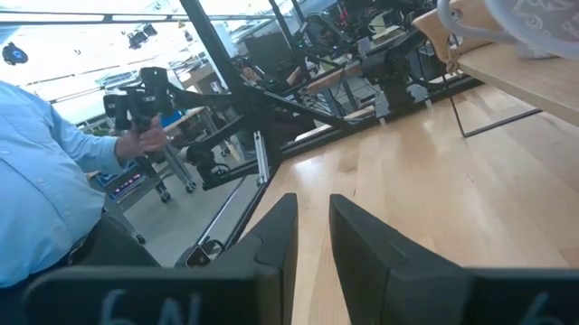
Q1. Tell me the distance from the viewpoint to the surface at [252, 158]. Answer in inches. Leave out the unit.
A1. 35.0

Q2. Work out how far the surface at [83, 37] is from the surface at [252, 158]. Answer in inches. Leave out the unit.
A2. 167.0

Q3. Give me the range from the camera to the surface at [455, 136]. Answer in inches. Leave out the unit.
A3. 19.4

